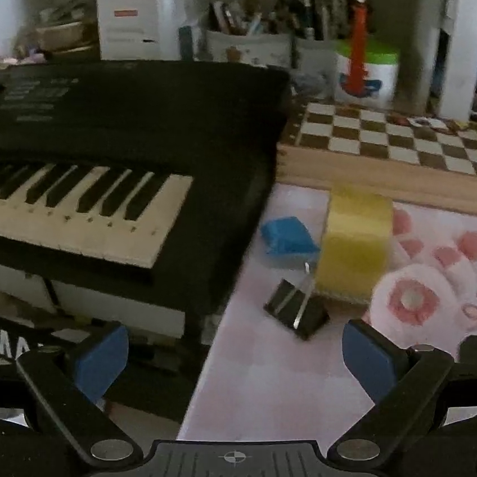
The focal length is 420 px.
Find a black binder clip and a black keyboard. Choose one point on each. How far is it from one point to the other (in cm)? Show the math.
Black binder clip: pixel (296, 309), depth ≈ 28.5 cm
Black keyboard: pixel (67, 130), depth ≈ 45.6 cm
Offset in the image plane ≈ 29.3 cm
Depth offset = 45.6 − 28.5 = 17.1 cm
Total distance = √(offset in the image plane² + depth offset²) = √(29.3² + 17.1²) = 33.9 cm
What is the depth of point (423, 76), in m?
0.527
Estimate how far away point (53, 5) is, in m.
0.795
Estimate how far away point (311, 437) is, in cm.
22.1
